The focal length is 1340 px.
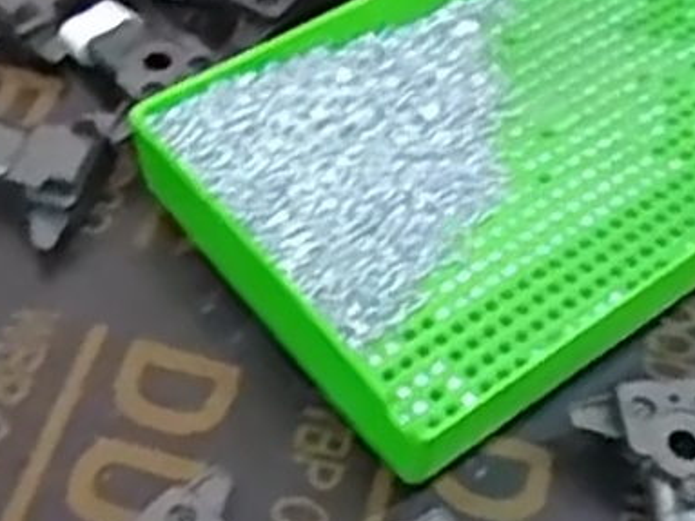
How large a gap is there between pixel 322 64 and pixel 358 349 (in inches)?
4.08

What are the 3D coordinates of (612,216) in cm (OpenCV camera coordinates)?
(8.9, -1.5, 44.8)

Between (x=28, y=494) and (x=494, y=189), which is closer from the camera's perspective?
(x=28, y=494)

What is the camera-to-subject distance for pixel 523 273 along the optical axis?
43.2 centimetres

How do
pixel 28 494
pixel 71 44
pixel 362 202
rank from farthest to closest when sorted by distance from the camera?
1. pixel 71 44
2. pixel 362 202
3. pixel 28 494

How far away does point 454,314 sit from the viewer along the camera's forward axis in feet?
1.376

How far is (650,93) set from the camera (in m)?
0.482

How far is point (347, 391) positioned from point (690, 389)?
0.101 metres

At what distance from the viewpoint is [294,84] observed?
44.2 centimetres

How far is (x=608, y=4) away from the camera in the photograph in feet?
1.675

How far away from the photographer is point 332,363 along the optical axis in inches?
15.05

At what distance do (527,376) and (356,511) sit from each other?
0.065 meters

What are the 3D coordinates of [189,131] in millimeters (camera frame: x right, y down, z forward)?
(-50, -41, 425)

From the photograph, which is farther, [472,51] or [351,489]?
[472,51]

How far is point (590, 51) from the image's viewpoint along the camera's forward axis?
1.615ft

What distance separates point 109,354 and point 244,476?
0.058m

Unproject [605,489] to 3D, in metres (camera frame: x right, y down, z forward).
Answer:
(0.078, 0.069, 0.405)

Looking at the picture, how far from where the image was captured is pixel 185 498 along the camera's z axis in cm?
36.0

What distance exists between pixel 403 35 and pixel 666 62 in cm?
10.0

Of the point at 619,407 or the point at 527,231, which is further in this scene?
the point at 527,231

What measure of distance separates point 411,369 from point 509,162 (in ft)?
0.290

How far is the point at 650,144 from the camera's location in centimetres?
46.9

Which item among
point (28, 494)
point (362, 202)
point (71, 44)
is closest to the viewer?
point (28, 494)
